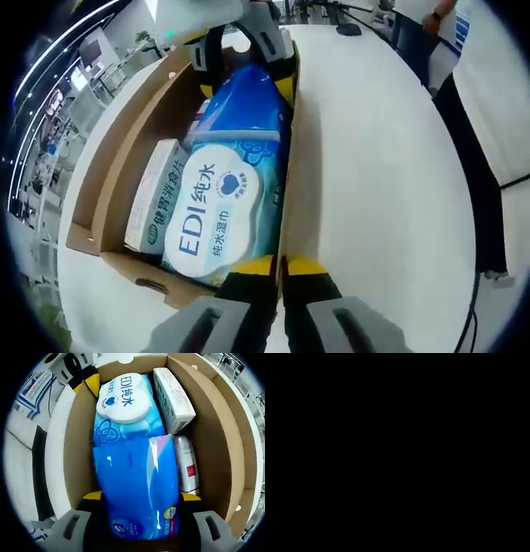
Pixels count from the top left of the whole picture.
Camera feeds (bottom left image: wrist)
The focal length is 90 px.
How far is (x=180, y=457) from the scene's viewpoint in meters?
0.111

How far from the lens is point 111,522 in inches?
2.99

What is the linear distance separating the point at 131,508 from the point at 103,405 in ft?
0.424

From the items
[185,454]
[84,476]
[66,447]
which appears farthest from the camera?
[185,454]

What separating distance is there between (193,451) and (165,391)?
0.092m

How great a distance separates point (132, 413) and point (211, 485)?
12.7 cm

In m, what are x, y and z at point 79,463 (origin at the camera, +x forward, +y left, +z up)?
(0.081, 0.067, -0.011)

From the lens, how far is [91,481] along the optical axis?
9.8cm

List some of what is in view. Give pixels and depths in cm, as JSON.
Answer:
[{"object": "soft blue plastic pack", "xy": [137, 486], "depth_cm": 8.1}, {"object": "red label", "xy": [192, 471], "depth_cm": 10.5}, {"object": "open cardboard shoe box", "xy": [207, 436], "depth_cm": 7.6}]

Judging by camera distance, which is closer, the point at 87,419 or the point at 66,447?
the point at 66,447

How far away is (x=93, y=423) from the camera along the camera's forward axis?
11.8cm

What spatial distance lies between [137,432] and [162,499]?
0.078m

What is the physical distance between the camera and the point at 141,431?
0.099 m

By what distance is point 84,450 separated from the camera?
9.3 centimetres

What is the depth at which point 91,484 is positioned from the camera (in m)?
0.095

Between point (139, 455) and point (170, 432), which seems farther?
point (170, 432)

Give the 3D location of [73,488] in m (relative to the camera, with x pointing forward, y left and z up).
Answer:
(0.064, 0.065, -0.033)

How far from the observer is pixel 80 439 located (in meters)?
0.088
